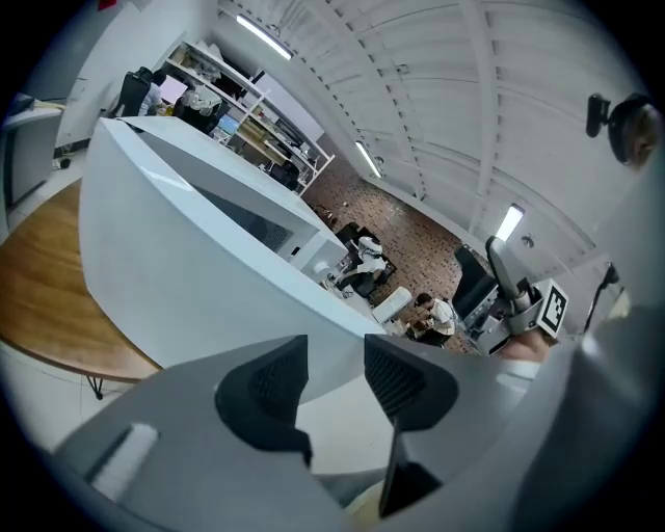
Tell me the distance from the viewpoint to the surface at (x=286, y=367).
approximately 7.0 cm
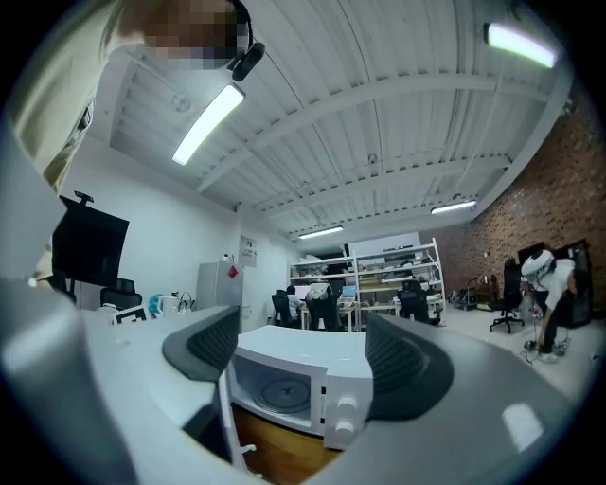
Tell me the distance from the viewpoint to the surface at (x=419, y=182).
approximately 221.5 cm
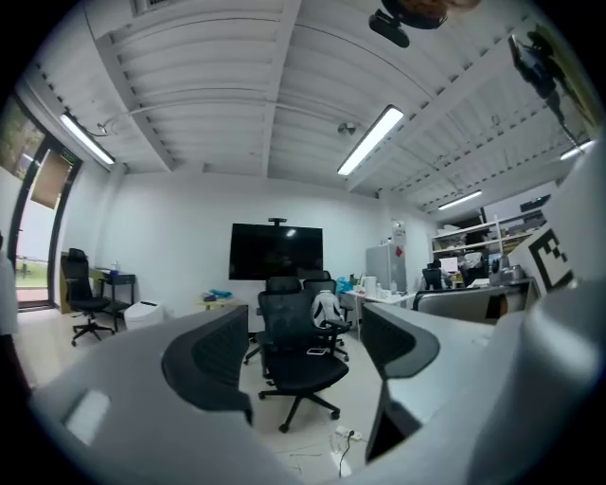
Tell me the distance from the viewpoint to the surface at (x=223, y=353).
approximately 5.5 cm
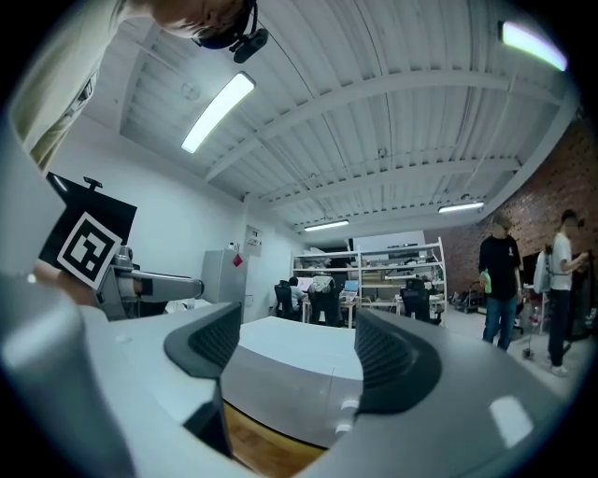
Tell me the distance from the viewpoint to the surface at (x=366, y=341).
approximately 6.9 cm
